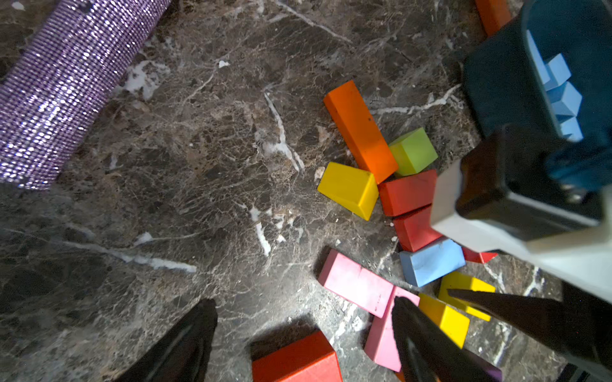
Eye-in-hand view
<question>Horizontal and vertical move so the jaws point at the red-orange block at 345,104, in cm? Digits only. Use signs: + is right and down.</question>
<answer>[+4.0, -6.2]</answer>
<question>How far to the left or right of where the gripper is pointing is the blue block at 426,264, in cm? Digits only. Count right as positive.</question>
<answer>+11.4</answer>
<question>Along the gripper's forward direction, how far do the fingertips have left to the red-orange block at 345,104, in cm? Digits only.</question>
<answer>13.8</answer>
<question>What's the approach distance from the fingertips to the blue block at 426,264, in cm? Digits only.</question>
<answer>8.1</answer>
